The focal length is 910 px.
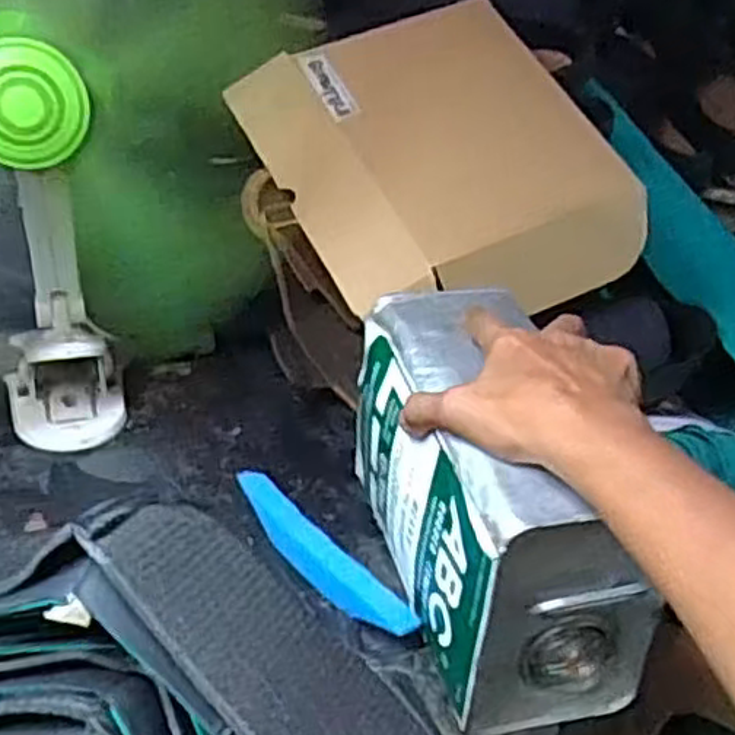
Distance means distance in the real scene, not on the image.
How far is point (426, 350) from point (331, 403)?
0.23 meters

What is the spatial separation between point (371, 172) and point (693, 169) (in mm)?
717

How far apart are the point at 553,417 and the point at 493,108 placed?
1.361 feet

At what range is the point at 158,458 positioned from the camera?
2.291ft

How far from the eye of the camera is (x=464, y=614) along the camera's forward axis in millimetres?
481

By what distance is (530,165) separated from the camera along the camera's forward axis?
0.75 metres

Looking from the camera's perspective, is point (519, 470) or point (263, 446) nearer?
point (519, 470)

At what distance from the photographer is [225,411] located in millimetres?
761

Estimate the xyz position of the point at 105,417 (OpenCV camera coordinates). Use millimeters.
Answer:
(-209, 40, 727)

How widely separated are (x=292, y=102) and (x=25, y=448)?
0.36 m

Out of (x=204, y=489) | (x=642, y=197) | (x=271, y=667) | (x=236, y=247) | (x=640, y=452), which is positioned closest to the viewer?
(x=271, y=667)

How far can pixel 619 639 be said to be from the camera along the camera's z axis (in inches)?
20.19

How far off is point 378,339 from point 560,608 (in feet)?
0.71

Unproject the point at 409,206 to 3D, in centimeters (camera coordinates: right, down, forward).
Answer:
(3.3, -13.0, 73.1)

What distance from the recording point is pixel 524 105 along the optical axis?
0.78m

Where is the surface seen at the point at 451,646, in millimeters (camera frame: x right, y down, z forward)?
(46, 153, 502)

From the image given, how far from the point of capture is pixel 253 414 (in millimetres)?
758

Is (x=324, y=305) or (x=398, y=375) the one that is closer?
(x=398, y=375)

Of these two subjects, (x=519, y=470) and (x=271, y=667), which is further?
(x=519, y=470)

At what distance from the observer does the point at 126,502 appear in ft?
1.21

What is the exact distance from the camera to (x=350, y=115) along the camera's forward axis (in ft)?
2.53

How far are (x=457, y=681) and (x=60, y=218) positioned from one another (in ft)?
1.43

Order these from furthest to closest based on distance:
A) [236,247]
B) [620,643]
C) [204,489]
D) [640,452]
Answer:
[236,247] → [204,489] → [620,643] → [640,452]
